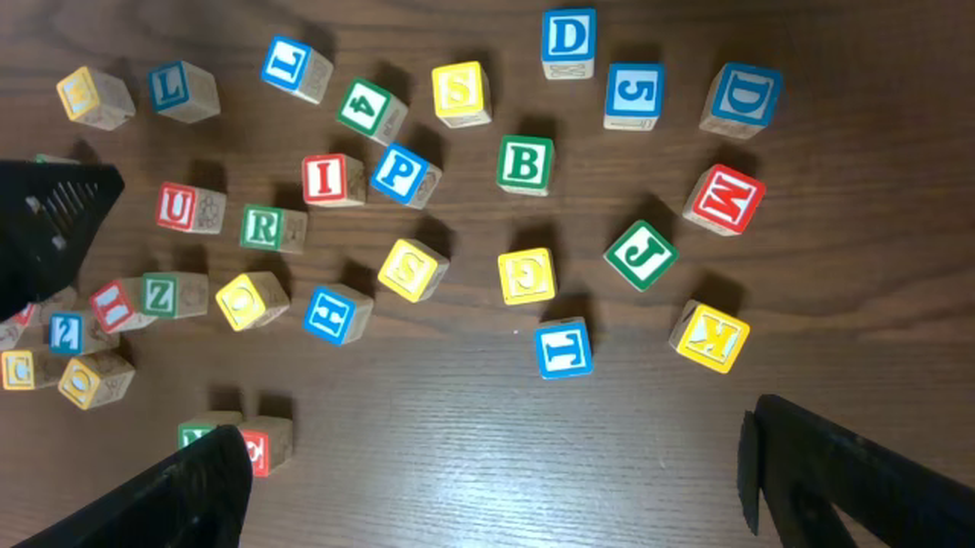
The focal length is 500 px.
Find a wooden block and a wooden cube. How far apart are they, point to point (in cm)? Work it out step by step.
Wooden block: pixel (709, 334), depth ≈ 27.2 cm
Wooden cube: pixel (252, 297), depth ≈ 33.0 cm
Difference across the image ≈ 28.0 cm
Depth difference = 33.0 − 27.2 = 5.8 cm
Straight-line distance = √(difference across the image² + depth difference²) = √(28.0² + 5.8²) = 28.6 cm
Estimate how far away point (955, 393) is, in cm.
27.5
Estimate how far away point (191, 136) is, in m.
0.371
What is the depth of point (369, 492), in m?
0.350
